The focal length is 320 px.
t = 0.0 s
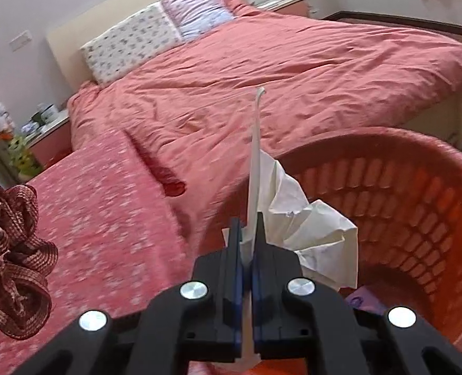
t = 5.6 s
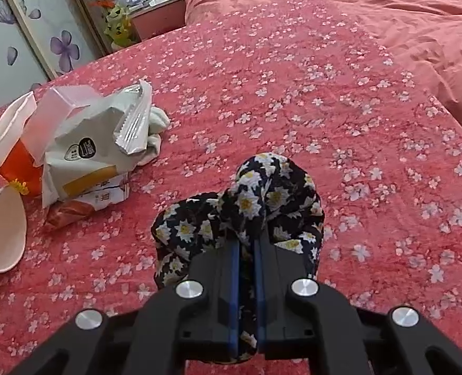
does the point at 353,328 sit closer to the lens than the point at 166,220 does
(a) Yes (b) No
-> a
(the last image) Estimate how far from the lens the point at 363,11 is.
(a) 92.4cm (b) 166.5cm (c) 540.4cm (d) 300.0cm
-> a
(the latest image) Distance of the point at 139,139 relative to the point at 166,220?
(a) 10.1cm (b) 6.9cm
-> a
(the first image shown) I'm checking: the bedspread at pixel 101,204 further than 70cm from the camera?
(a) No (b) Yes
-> a
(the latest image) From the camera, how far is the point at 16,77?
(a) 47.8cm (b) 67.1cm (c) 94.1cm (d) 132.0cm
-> d
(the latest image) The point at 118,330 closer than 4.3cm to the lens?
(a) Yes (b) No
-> b
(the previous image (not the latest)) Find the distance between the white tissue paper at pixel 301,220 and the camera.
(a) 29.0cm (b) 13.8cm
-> b
